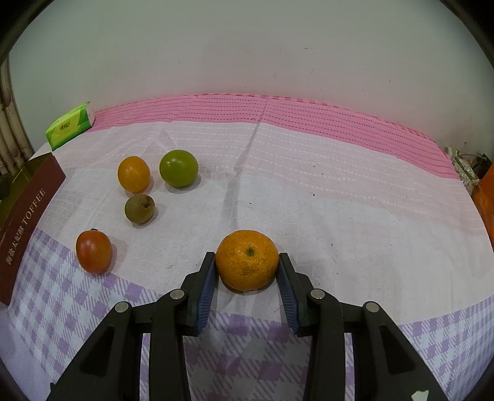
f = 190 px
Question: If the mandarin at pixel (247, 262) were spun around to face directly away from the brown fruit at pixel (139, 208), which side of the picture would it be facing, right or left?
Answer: right

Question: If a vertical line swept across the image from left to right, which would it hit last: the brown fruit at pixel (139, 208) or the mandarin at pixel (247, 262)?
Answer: the mandarin

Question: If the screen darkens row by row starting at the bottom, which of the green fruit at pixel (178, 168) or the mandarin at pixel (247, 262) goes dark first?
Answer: the mandarin

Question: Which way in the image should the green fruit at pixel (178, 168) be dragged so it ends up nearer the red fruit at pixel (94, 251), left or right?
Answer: left

